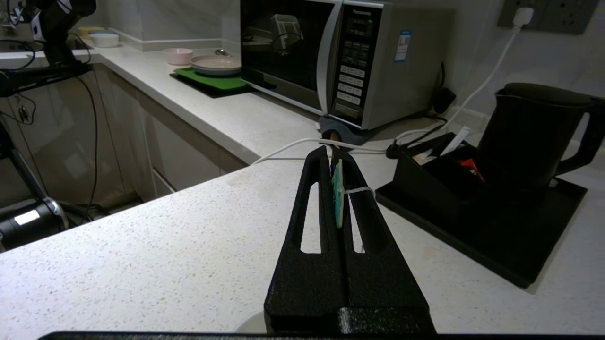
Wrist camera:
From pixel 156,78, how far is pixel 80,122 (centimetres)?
61.2 cm.
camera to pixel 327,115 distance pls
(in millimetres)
751 mm.
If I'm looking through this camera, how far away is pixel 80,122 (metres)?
1.381 m.
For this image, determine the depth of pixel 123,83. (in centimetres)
123.8 cm.
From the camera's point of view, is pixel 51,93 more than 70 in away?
No.
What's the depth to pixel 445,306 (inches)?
13.9 in.
